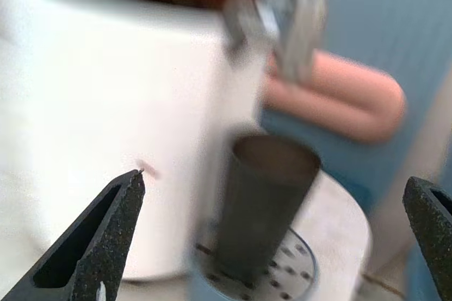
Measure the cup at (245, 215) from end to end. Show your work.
Actual span ~ 13.6 cm
Edge pixels: (219, 269), (285, 137)
Apparent span = sqrt((285 - 219)**2 + (269 - 137)**2) = 148 px
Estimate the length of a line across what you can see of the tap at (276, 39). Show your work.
Actual span ~ 6.5 cm
Edge pixels: (231, 39), (320, 39)
Apparent span = 320 - 231 = 89 px
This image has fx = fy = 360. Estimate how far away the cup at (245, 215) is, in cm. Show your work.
Depth = focal length * actual span / apparent span = 360 * 13.6 / 148 = 33.1 cm
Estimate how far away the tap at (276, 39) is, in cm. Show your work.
Depth = focal length * actual span / apparent span = 360 * 6.5 / 89 = 26.3 cm
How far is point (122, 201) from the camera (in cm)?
11.6
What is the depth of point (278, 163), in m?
0.326
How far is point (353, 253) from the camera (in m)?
0.470
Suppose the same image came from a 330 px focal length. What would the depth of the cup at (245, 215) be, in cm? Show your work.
Depth = focal length * actual span / apparent span = 330 * 13.6 / 148 = 30.3 cm
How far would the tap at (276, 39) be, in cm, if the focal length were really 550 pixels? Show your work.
Depth = focal length * actual span / apparent span = 550 * 6.5 / 89 = 40.2 cm
